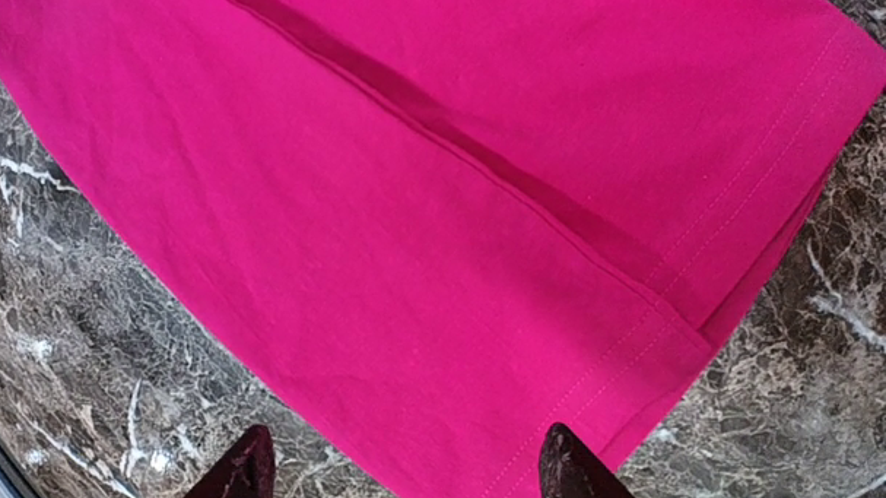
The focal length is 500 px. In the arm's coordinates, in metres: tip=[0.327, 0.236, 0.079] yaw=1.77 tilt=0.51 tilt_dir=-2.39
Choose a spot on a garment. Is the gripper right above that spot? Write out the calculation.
Garment: at (463, 129)
Going straight down, the gripper lands at: (462, 356)
Error right in the picture ≈ -0.001 m
Error up in the picture ≈ 0.072 m
Picture right, in the arm's axes = (cos(yaw), sin(yaw)) = (cos(1.77), sin(1.77)) = (-0.198, 0.980)
Picture up, in the arm's axes = (-sin(yaw), cos(yaw)) = (-0.980, -0.198)
Move = error right × picture right + error up × picture up = -0.001 × (-0.198, 0.980) + 0.072 × (-0.980, -0.198) = (-0.070, -0.015) m
Target = tip + move = (0.327, 0.236) + (-0.070, -0.015) = (0.257, 0.221) m
Distance to move = √((-0.070)² + (-0.015)²) = 0.072 m
Lined up (within 0.02 m)? 0.072 ≥ 0.02, so no
